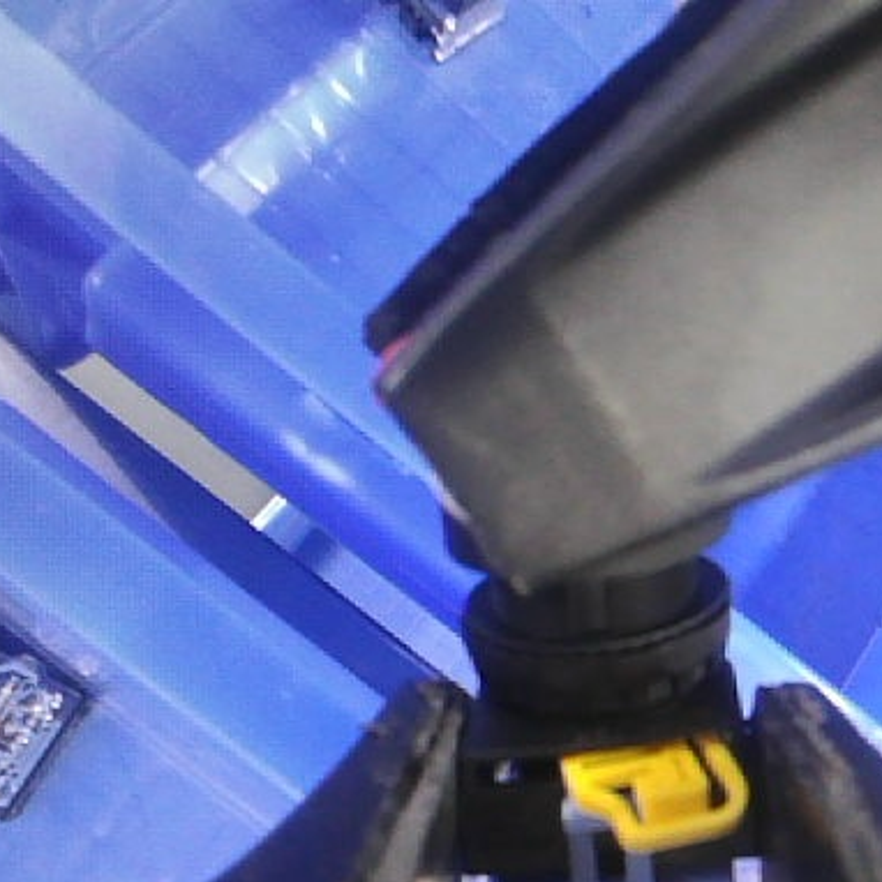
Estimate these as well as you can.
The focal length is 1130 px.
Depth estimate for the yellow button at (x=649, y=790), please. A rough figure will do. 10cm
